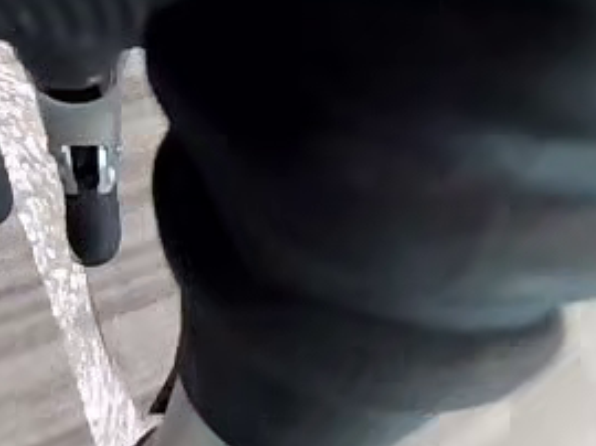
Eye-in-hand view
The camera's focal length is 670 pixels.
What's the range from the camera to the spot at 577,349? In centimetres, please. Round it. Tell me briefly.
Answer: Depth: 122 cm.
How much distance lies between the spot at 107,179 and the spot at 575,440, point to point? In centimetres, please. Round it. Tell me briefly.
Answer: Somewhere around 119 cm.
Guess how far the spot at 544,341 is from the lens. In centimetres, please. Round it. Tell me briefly.
Answer: 8 cm.
Distance of the spot at 575,440 from the lens? In centimetres, please. Round it. Answer in a sentence.
Answer: I'd estimate 117 cm.
Can you see whether the spot at 480,398 or the spot at 102,93 is farther from the camera? Answer in a sentence.
Answer: The spot at 102,93 is further.
Is the spot at 164,376 nearer to the camera than the spot at 107,179, or the other way round? Answer in a sentence.
Answer: The spot at 107,179 is closer to the camera.
The spot at 480,398 and the spot at 102,93: distance? In centimetres, please. Round it. Tell me briefly.
Answer: Around 9 cm, point to point.
Calculate the distance from the spot at 544,341 to the spot at 577,349. In centimetres, please. Round it. Tell me briefly.
Answer: About 123 cm, straight-line.
